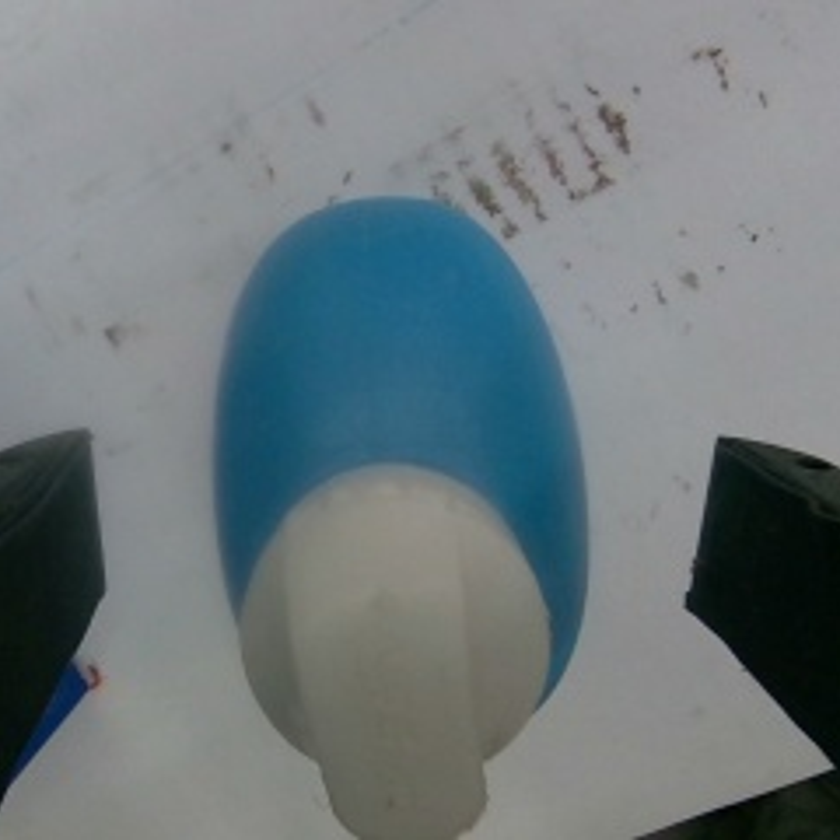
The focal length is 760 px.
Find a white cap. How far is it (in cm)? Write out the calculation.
Position in the image: (393, 614)
Edges: (305, 501), (482, 757)
Size in the image = √((482 - 305)² + (757 - 501)²) = 311 px
Actual size ≈ 3.1 cm
Distance from the camera = focal length × actual size / size in the image = 760 × 3.1 / 311 = 7.6 cm
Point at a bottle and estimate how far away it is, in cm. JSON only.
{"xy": [404, 495], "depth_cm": 7.9}
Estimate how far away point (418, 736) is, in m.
0.07
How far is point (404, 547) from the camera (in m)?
0.07
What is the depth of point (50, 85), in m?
0.26
